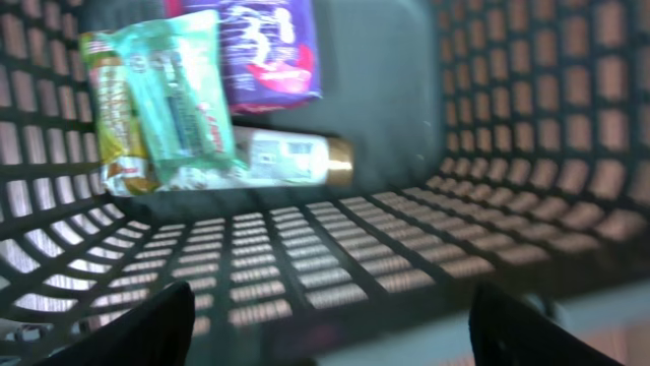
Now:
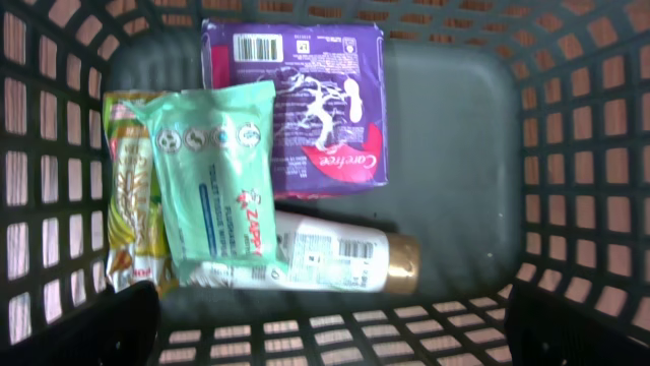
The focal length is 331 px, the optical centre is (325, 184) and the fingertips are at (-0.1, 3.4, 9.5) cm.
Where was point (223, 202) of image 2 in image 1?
[187, 111]
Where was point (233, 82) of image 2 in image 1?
[182, 14]
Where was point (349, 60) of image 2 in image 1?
out of view
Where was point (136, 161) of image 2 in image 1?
[115, 83]
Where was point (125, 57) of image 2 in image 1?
[93, 5]
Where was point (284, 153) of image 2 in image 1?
[232, 71]
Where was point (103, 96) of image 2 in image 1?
[80, 36]
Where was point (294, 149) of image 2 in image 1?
[239, 68]
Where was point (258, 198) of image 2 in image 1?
[215, 106]
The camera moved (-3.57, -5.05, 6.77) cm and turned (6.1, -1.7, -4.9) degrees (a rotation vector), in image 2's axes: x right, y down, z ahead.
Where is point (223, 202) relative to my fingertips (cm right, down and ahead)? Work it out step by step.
In image 1: (187, 111)
Lens distortion: small
Corrected for the turn = (187, 111) rotated by (-6.1, 1.7, 4.9) degrees = (206, 137)
Parallax in y = 137 - 202 = -65 px
Pixels from centre = 137 - 184 = -47 px
Depth = (focal length · move down - pixels from centre · move ahead) / parallax = (331 · (-5.05) - (-47) · 6.77) / (-65) = (-1671.55 - (-318.19)) / (-65) = -1353.36 / (-65) = 20.8 cm
Right of the camera = (x - centre x) · depth / focal length = (223 - 325) · 20.8 / 331 = -6.4 cm
Down from the camera = (y - centre y) · depth / focal length = (202 - 184) · 20.8 / 331 = 1.1 cm
From the fingertips = (right, down, depth) - fingertips = (-6.4, 1.1, 20.8) - (-0.1, 3.4, 9.5) = (-6.3, -2.3, 11.3) cm
Between the fingers? no
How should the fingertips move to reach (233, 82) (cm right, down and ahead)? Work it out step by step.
In image 1: (182, 14)
Lens distortion: small
Corrected for the turn = (182, 14) rotated by (-6.1, 1.7, 4.9) degrees = (213, 48)
Parallax in y = 48 - 82 = -34 px
Pixels from centre = 48 - 184 = -136 px
Depth = (focal length · move down - pixels from centre · move ahead) / parallax = (331 · (-5.05) - (-136) · 6.77) / (-34) = (-1671.55 - (-920.72)) / (-34) = -750.83 / (-34) = 22.1 cm
Right of the camera = (x - centre x) · depth / focal length = (233 - 325) · 22.1 / 331 = -6.1 cm
Down from the camera = (y - centre y) · depth / focal length = (82 - 184) · 22.1 / 331 = -6.8 cm
From the fingertips = (right, down, depth) - fingertips = (-6.1, -6.8, 22.1) - (-0.1, 3.4, 9.5) = (-6.0, -10.2, 12.6) cm
Between the fingers? no
